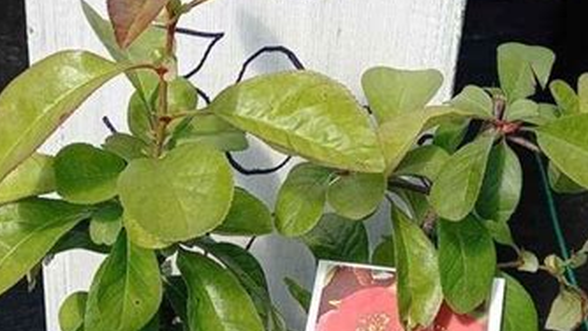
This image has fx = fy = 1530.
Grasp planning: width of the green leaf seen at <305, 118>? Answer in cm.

3.4 cm

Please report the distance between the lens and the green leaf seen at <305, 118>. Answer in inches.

24.5 in

